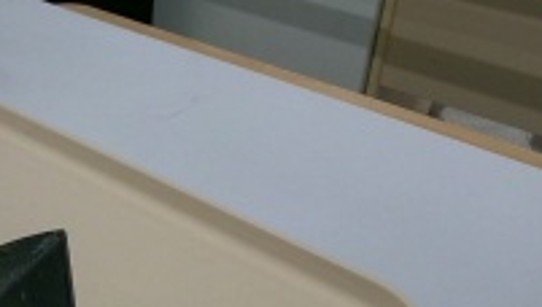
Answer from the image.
Need depth of the spot at (x=136, y=292) from the camera. In feet, please. The spot at (x=136, y=292) sits about 0.7 ft away.
what depth is the spot at (x=446, y=12) at
In feet, please. Roughly 4.6 ft.
Does the camera see the spot at (x=462, y=219) from a shorter distance than the spot at (x=125, y=227)? Yes or no? No
What's the camera depth reading for the spot at (x=459, y=30)? In feet, please. 4.6 ft or so.
